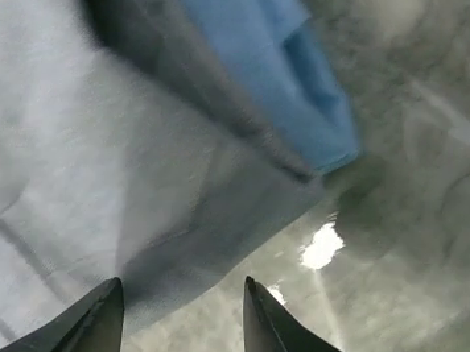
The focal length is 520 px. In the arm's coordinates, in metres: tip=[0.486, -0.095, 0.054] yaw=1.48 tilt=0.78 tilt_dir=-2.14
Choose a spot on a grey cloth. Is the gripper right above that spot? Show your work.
Grey cloth: pixel (54, 172)
Spot straight below the gripper: (180, 294)
Error right in the picture ≈ -0.030 m
Error up in the picture ≈ 0.034 m
Picture right, in the arm's axes = (cos(yaw), sin(yaw)) = (cos(1.48), sin(1.48)) = (0.091, 0.996)
Picture up, in the arm's axes = (-sin(yaw), cos(yaw)) = (-0.996, 0.091)
Move = error right · picture right + error up · picture up = -0.030 · (0.091, 0.996) + 0.034 · (-0.996, 0.091) = (-0.037, -0.027) m
Goal = tip + move = (0.486, -0.095) + (-0.037, -0.027) = (0.449, -0.122) m
Distance to move = √((-0.037)² + (-0.027)²) = 0.046 m
Lined up (within 0.02 m)? 0.046 ≥ 0.02, so no
